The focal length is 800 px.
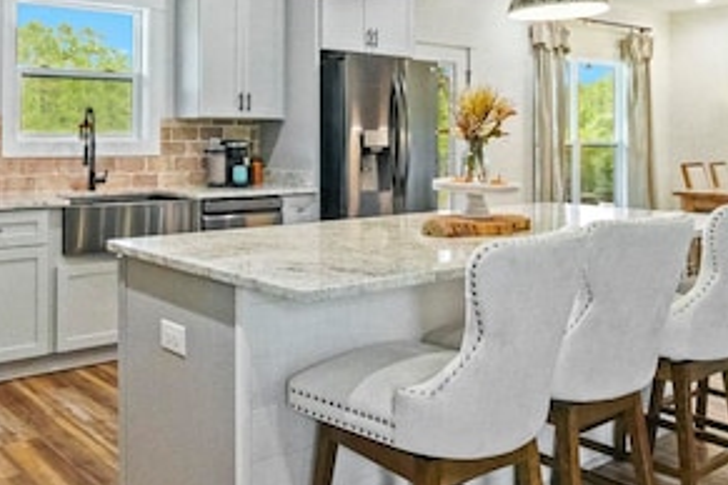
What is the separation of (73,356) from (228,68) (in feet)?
6.72

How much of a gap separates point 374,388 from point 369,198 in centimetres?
346

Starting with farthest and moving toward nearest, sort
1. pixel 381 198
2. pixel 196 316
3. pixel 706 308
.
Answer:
1. pixel 381 198
2. pixel 706 308
3. pixel 196 316

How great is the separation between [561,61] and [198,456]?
22.1ft

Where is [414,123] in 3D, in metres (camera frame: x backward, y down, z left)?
(-5.60, -0.82, -0.32)

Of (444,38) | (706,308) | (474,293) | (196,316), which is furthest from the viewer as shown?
(444,38)

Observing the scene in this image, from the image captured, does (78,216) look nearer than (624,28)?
Yes

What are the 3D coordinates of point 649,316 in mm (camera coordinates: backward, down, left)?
(-2296, 180, -717)

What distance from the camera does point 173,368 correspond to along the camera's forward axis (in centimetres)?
225

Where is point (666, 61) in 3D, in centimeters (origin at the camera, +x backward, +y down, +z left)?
(-984, -212, -338)

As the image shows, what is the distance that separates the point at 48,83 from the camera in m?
4.54

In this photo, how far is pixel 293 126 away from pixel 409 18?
1191mm

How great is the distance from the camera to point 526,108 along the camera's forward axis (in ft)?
26.1

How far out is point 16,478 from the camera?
111 inches

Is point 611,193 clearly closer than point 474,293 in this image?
No

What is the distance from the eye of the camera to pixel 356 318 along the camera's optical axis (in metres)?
2.34

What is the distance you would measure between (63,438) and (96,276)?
1.15 metres

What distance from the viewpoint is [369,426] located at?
6.22 feet

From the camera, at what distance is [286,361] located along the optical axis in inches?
84.3

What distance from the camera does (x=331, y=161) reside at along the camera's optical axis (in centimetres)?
522

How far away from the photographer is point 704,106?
9732mm

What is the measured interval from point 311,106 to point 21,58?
1.88m

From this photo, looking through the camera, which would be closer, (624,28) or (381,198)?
(381,198)
